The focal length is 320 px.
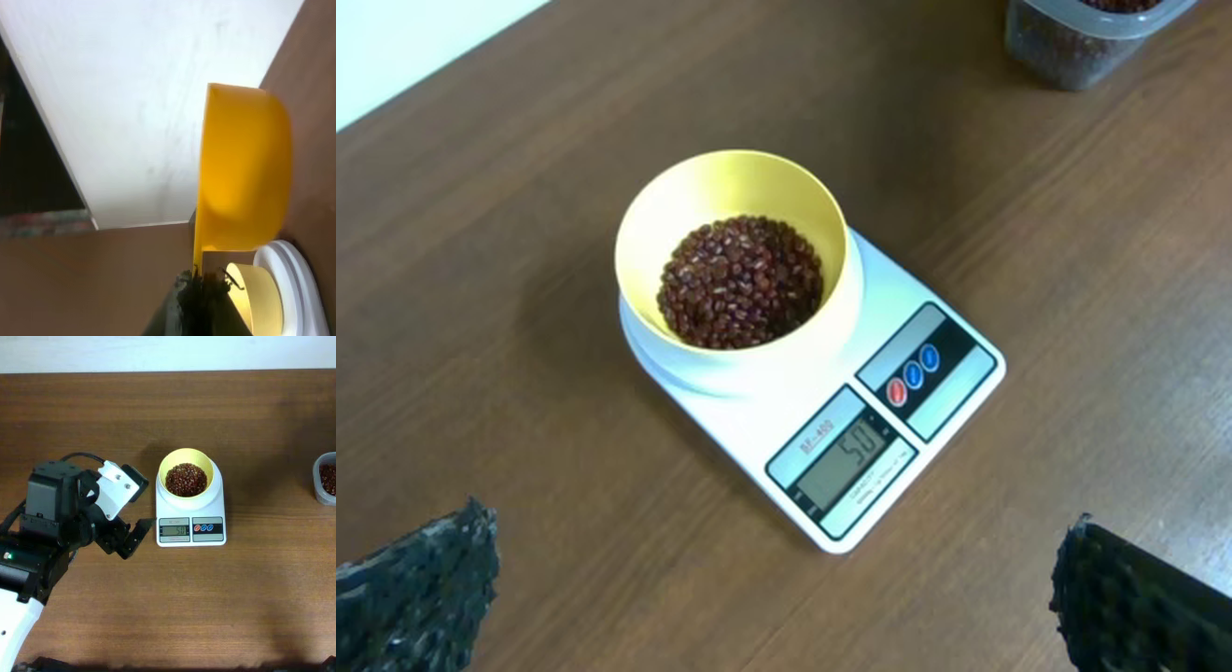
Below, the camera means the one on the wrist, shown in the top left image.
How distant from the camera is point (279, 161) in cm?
9.4

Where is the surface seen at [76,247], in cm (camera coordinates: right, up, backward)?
(-33.5, -29.7, -121.2)

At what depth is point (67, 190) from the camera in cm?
124.4

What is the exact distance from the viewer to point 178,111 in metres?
0.586

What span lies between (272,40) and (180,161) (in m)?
0.401

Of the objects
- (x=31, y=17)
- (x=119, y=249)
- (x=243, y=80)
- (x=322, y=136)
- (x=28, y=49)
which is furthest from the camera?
(x=119, y=249)

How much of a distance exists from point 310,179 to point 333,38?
164 mm

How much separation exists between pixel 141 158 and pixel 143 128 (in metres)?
0.130

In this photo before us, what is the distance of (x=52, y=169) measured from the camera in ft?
4.143

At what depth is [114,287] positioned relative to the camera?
3.797 feet

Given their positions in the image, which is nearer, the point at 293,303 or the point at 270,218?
the point at 270,218

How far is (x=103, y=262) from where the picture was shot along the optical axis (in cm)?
119.2

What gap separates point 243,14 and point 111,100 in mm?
254

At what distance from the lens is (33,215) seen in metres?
1.264

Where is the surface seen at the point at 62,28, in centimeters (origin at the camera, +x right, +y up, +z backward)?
(-12.8, 17.2, -40.4)

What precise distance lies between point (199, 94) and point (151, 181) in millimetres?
397

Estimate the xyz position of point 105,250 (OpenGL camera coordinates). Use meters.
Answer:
(-0.229, -0.310, -1.212)

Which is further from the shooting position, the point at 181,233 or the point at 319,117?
the point at 181,233

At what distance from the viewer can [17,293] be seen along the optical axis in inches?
45.04

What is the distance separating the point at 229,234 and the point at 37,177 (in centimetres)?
126.8

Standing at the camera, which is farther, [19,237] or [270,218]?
[19,237]

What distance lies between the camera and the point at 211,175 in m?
0.093

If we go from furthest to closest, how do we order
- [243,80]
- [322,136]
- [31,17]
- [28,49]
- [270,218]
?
1. [243,80]
2. [28,49]
3. [31,17]
4. [322,136]
5. [270,218]
